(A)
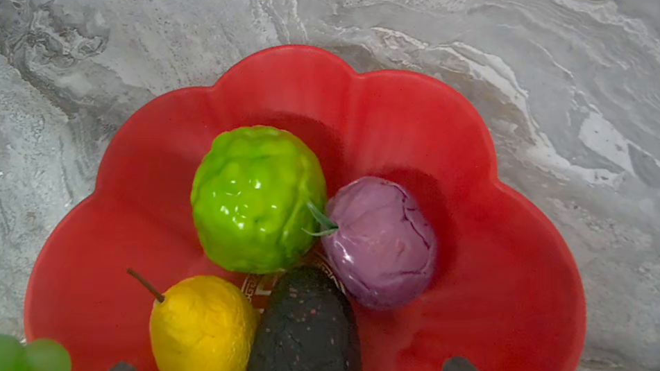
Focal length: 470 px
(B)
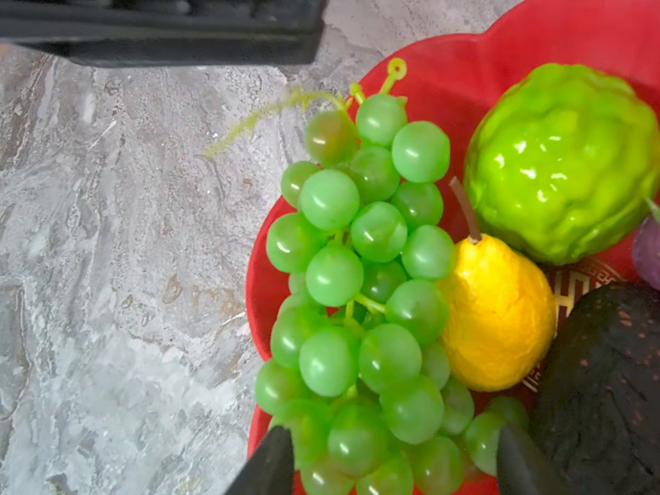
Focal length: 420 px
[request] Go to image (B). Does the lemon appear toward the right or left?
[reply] right
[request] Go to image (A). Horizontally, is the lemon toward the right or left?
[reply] left
